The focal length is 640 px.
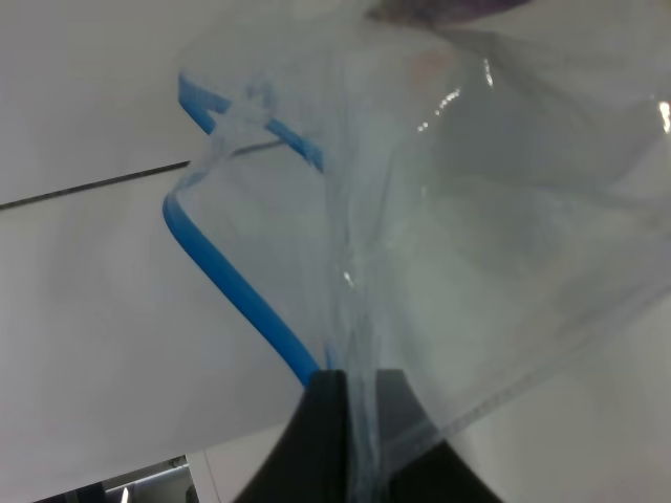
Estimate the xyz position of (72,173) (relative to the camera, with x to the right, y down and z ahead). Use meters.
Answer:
(-0.173, -0.052, 0.421)

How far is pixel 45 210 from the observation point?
42.3 centimetres

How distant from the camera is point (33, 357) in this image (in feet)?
1.356

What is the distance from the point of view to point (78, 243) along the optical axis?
16.56 inches

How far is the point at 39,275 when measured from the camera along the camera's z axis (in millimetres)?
421

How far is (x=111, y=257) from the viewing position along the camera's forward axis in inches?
16.56

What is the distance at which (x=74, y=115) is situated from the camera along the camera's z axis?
41.3 cm

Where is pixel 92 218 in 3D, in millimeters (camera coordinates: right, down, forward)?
(-161, -22, 422)

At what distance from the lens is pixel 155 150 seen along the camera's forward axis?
0.420m

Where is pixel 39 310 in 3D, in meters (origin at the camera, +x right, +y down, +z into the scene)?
(-0.193, 0.038, 0.417)

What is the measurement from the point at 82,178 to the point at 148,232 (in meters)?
0.056

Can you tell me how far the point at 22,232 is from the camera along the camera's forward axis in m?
0.422

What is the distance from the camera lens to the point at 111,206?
0.422 m
